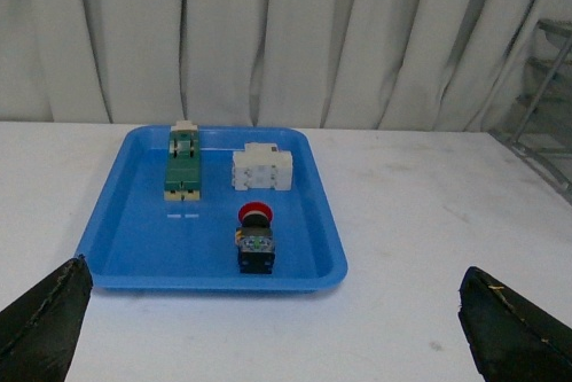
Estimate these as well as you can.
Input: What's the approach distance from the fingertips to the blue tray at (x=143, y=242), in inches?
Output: 12.4 in
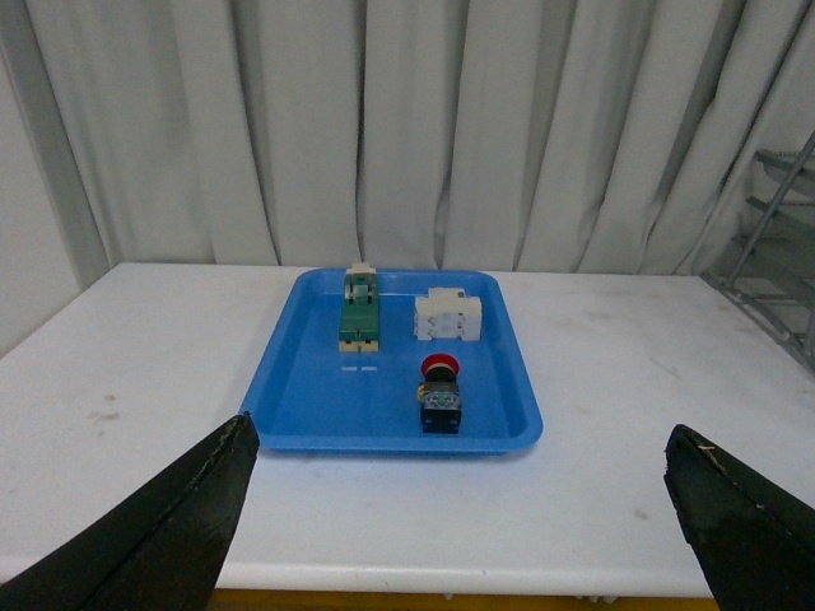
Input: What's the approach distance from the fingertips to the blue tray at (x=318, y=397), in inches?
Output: 12.4 in
